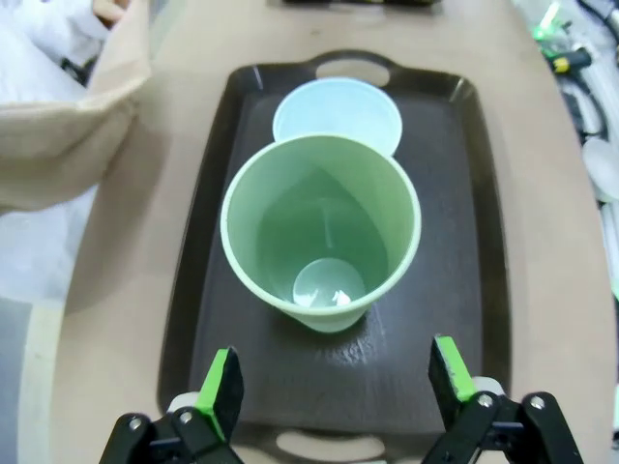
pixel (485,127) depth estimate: 32.5cm
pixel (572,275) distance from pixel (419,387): 19.9cm
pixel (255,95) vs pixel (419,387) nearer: pixel (419,387)
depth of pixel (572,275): 28.8cm
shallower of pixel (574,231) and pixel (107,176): pixel (574,231)
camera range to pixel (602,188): 41.5cm
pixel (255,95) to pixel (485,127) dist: 26.2cm
